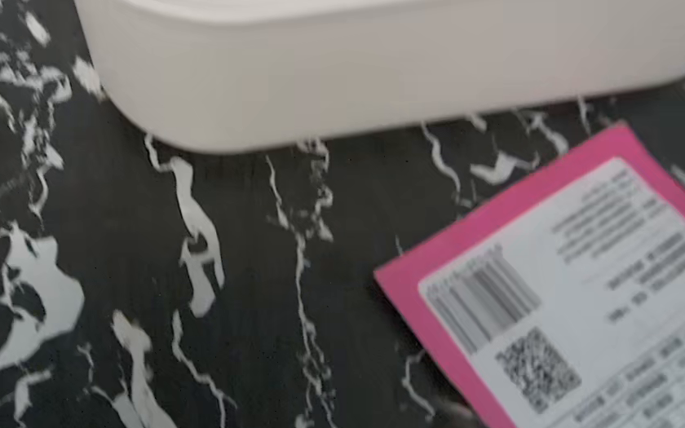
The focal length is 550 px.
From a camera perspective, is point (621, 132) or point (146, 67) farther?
point (621, 132)

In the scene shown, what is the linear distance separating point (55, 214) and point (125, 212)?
0.024 m

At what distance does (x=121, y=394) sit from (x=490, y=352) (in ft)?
0.358

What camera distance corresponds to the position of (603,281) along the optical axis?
0.210 m

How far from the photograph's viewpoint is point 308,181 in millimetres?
201

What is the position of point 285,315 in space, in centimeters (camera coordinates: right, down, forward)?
(-1.9, 2.9, 18.0)

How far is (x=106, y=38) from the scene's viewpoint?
13.9 cm

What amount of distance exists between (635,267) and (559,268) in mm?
24

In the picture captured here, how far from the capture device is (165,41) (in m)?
0.133

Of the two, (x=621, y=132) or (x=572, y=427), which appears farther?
(x=621, y=132)

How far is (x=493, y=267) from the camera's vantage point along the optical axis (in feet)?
0.665

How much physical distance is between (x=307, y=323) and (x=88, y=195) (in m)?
0.083

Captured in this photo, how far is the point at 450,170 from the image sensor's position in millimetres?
217

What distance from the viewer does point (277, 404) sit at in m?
0.169

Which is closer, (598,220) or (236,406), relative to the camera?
(236,406)

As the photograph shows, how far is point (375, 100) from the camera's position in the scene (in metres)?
0.181

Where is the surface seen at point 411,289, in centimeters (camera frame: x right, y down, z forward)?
(1.8, 2.1, 19.1)

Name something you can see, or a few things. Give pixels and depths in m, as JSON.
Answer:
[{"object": "cream tray", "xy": [380, 70], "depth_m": 0.166}, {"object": "pink-edged printed sheet", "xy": [679, 359], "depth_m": 0.205}]
